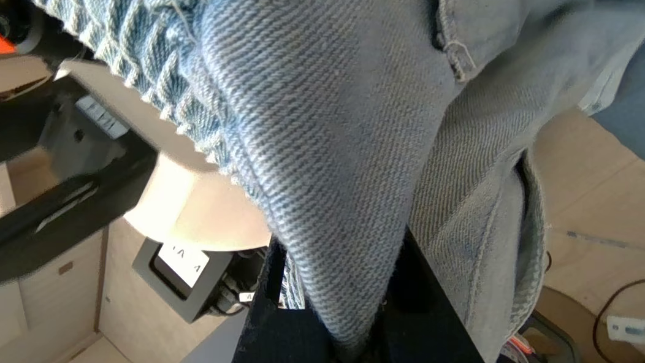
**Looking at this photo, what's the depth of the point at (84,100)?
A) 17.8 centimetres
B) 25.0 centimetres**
B)

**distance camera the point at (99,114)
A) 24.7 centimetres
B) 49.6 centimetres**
A)

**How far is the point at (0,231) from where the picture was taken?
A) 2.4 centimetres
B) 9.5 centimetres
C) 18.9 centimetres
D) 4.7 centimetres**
C)

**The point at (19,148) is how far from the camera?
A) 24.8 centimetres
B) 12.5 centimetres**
A)

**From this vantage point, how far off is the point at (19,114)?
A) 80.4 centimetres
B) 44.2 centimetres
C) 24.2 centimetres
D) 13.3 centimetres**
C)

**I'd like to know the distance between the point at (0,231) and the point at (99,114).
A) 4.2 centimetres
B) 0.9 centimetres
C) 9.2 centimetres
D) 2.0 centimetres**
C)

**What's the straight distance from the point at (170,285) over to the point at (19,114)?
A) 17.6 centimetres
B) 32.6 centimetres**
B)

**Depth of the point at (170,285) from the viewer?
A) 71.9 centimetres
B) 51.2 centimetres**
B)

